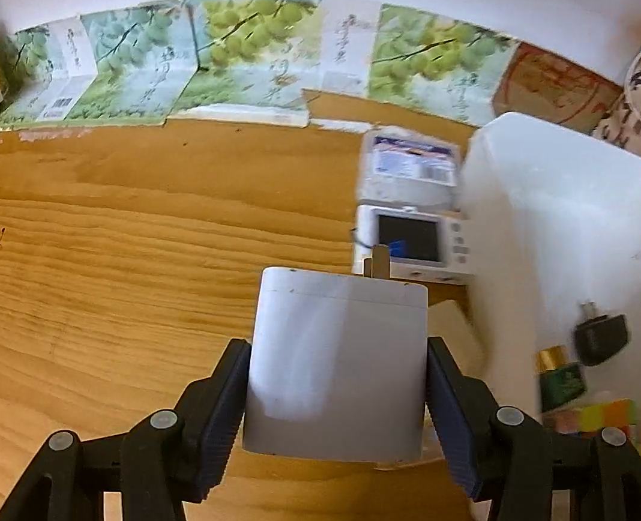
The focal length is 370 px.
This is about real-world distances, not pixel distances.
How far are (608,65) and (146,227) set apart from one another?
0.528 metres

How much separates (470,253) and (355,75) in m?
0.256

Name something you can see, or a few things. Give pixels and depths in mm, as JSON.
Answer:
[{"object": "wooden table", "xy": [92, 259], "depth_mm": 264}, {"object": "white charger", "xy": [335, 367], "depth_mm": 97}]

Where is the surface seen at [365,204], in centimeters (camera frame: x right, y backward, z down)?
(3.4, -27.4, -4.2)

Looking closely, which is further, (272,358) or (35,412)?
(35,412)

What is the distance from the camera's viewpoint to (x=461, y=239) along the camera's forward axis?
0.865 feet

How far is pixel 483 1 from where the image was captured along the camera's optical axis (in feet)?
0.911

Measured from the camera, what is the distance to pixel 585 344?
23.8 centimetres

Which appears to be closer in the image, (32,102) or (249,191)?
(249,191)

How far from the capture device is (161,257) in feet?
0.884

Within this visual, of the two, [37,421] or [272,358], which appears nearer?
[272,358]

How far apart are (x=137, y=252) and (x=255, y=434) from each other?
0.740ft

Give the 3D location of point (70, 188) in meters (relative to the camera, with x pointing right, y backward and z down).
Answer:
(-0.246, -0.297, -0.069)

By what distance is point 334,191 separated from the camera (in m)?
0.309

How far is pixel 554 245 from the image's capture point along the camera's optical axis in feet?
0.959

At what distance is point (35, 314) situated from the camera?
0.237 metres

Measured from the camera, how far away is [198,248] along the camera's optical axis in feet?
0.902

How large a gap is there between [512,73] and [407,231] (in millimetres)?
263
